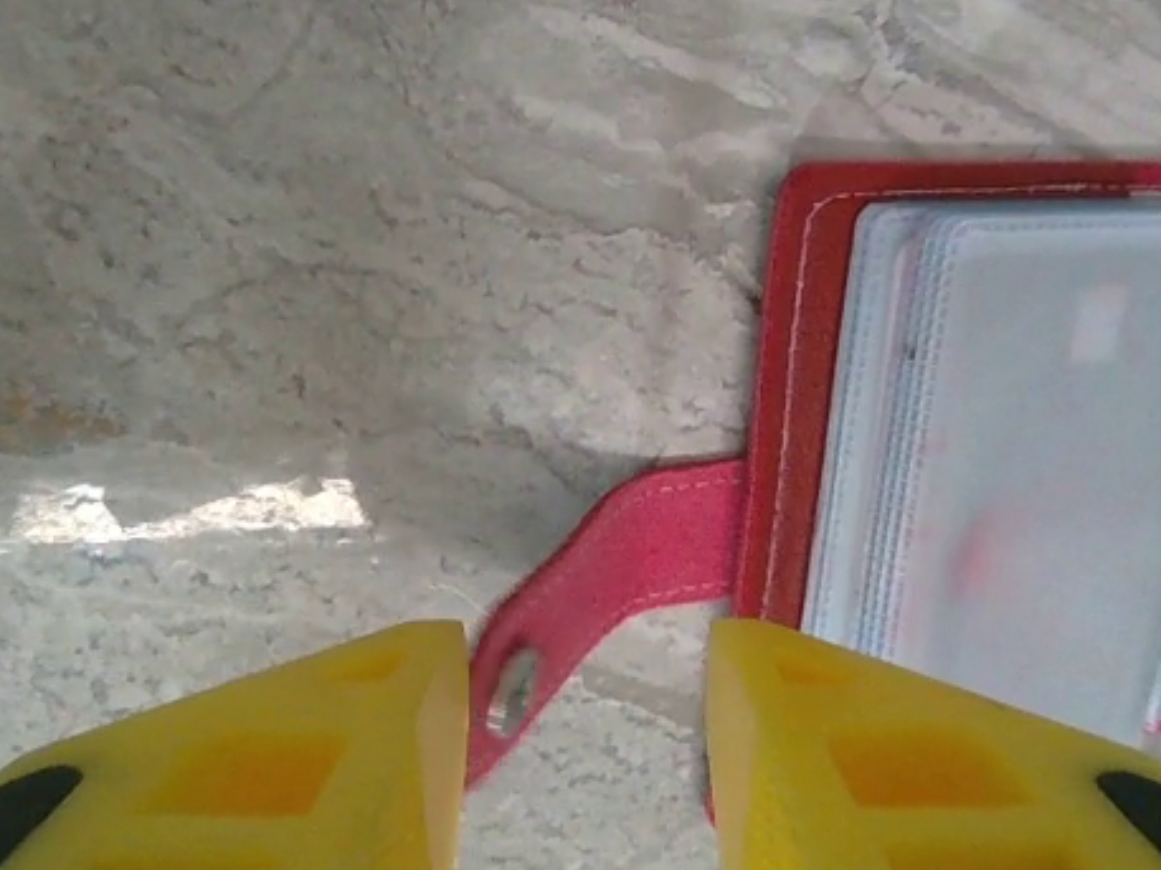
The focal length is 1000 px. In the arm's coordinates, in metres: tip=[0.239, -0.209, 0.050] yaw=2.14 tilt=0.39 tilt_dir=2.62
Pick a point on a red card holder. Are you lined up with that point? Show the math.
Red card holder: at (1055, 455)
Going straight down, the gripper lands at: (485, 503)
Error right in the picture: about 0.081 m
Error up in the picture: about -0.001 m
Picture right, in the arm's axes = (cos(yaw), sin(yaw)) = (cos(2.14), sin(2.14)) = (-0.539, 0.842)
Picture up, in the arm's axes = (-sin(yaw), cos(yaw)) = (-0.842, -0.539)
Move = error right * picture right + error up * picture up = 0.081 * (-0.539, 0.842) + (-0.001) * (-0.842, -0.539) = (-0.043, 0.069) m
Goal = tip + move = (0.239, -0.209) + (-0.043, 0.069) = (0.196, -0.140) m
Distance to move = sqrt((-0.043)^2 + 0.069^2) = 0.081 m
Lined up (within 0.02 m)? 0.081 >= 0.02, so no
